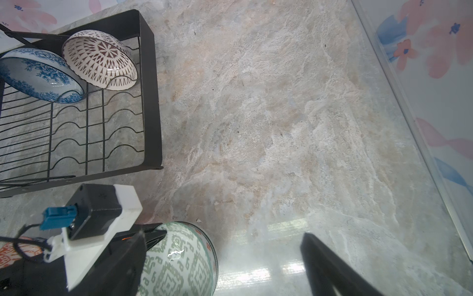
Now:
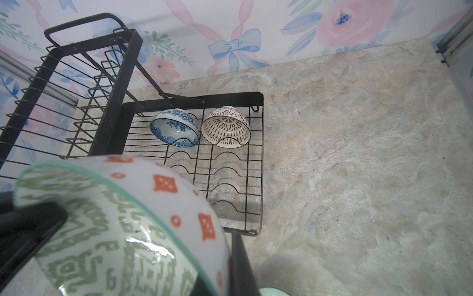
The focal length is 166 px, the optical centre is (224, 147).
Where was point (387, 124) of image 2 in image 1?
[278, 25]
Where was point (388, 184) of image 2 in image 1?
[280, 84]
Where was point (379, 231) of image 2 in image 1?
[274, 130]
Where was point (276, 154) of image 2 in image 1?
[175, 83]
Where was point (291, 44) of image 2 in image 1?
out of view
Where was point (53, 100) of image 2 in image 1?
out of view
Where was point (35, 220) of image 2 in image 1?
moved
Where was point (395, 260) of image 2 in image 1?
[288, 151]
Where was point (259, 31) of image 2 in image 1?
out of view
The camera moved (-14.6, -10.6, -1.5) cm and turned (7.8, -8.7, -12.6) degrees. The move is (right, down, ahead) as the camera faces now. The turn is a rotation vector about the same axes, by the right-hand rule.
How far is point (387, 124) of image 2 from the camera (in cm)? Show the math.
Same point in image 1: (278, 25)
Lens distortion: small, but non-square pixels can throw off triangulation
Estimated depth ≈ 35.3 cm
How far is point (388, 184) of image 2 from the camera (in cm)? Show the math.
Same point in image 1: (280, 84)
Lens distortion: small
Corrected for the turn = (280, 84) rotated by (-7.8, 8.7, 12.6) degrees = (318, 122)
Parallax in x = 318 - 388 = -70 px
Pixels from centre = 318 - 224 = 94 px
Depth = (focal length * move right - pixels from centre * move ahead) / parallax = (166 * (-14.6) - 94 * (-1.5)) / (-70) = (-2423.6 - (-141)) / (-70) = -2282.6 / (-70) = 32.6 cm
